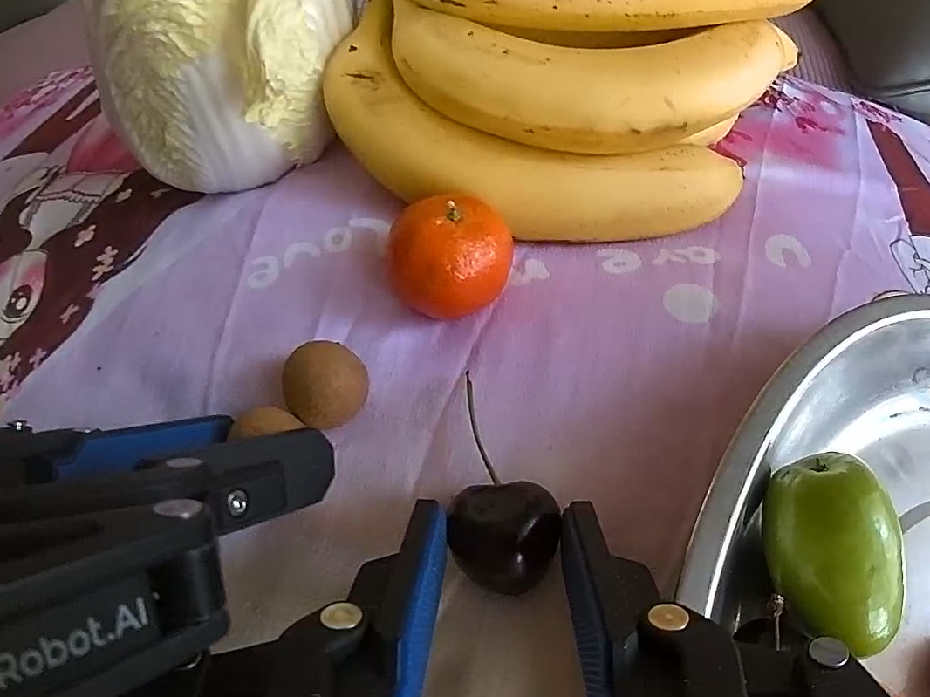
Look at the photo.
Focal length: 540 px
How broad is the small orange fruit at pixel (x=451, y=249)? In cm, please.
3.8 cm

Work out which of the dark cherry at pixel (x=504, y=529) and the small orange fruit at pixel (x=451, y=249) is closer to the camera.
The dark cherry

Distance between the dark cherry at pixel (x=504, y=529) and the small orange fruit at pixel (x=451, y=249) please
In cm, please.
8.1 cm

